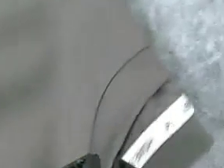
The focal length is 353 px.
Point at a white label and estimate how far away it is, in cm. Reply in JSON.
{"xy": [158, 128], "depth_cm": 19.1}
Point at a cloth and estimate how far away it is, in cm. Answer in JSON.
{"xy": [1, 77], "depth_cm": 18.7}
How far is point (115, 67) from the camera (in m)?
0.194
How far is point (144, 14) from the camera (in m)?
0.191
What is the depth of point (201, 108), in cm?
20.5
